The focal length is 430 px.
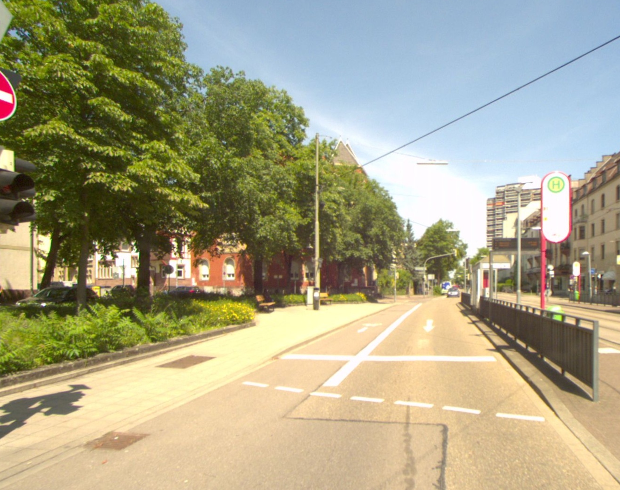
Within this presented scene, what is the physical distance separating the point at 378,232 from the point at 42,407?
115ft

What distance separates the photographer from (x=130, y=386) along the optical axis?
298 inches

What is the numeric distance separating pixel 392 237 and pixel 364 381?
31.0m

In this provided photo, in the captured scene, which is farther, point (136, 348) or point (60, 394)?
point (136, 348)

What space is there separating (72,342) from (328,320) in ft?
38.9

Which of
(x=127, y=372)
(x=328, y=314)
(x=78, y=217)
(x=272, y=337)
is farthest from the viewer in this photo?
(x=328, y=314)

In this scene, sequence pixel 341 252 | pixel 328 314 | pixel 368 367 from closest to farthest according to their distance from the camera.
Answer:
1. pixel 368 367
2. pixel 328 314
3. pixel 341 252

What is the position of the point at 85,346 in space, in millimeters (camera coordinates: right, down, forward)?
(-4078, 1916, 8359)

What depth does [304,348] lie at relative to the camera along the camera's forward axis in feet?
38.1

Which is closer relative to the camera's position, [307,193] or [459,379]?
[459,379]

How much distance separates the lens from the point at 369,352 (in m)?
11.5

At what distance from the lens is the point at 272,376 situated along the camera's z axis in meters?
8.29

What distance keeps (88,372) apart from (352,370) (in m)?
4.86

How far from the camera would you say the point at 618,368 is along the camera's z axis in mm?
7776

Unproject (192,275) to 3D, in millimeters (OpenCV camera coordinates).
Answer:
(-17062, 4750, 66887)

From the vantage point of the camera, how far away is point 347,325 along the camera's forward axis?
1703 centimetres

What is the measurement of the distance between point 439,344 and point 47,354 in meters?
9.99

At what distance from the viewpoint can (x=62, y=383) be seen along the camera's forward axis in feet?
24.5

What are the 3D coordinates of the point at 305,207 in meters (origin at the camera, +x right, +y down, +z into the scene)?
(-0.07, -2.67, 32.15)

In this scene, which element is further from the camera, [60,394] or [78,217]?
[78,217]

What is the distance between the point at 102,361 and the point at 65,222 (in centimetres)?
390

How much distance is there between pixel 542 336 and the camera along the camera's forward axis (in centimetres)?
722

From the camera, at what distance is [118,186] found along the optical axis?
10645 mm
